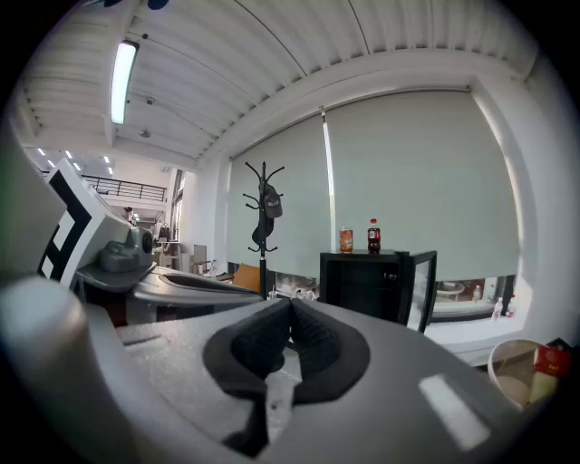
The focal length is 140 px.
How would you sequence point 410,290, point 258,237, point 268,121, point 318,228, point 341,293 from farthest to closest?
point 268,121 > point 318,228 > point 258,237 > point 341,293 > point 410,290

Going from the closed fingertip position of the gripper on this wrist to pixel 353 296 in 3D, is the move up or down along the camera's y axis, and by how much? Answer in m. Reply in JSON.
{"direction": "down", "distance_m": 0.399}

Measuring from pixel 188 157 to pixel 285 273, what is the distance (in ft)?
10.31

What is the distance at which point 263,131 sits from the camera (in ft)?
5.41

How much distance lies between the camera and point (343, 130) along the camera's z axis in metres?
1.15

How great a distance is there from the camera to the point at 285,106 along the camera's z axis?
131.0 centimetres

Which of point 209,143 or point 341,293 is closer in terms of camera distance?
point 341,293

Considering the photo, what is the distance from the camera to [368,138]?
40.15 inches

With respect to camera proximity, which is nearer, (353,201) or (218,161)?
(353,201)

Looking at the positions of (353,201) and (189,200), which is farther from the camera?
(189,200)

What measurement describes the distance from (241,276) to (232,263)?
779 mm

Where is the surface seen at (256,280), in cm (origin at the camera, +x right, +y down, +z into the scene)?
(-34.6, 50.5, 132.8)

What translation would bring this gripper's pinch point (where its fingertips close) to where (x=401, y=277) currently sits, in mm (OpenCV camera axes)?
(461, 140, 353)

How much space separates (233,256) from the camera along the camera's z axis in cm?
201.5

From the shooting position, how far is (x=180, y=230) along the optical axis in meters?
3.18

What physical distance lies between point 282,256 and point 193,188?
2.80 m

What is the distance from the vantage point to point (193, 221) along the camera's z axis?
2.58 meters

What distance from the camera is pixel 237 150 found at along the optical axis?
6.657 ft

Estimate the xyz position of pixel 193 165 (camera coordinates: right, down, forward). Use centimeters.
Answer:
(-216.5, -146.2, 249.7)

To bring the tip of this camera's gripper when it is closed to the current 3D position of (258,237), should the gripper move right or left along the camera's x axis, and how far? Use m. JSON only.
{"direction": "left", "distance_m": 0.254}

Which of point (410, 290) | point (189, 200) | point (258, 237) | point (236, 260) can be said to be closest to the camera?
point (410, 290)

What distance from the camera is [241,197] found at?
194.6 centimetres

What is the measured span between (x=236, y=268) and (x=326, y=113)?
244.1 cm

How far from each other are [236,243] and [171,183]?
245.95 inches

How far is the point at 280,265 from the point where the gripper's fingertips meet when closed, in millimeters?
1454

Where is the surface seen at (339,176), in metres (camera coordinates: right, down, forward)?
(0.449, -0.508, 1.179)

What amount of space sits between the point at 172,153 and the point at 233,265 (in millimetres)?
2618
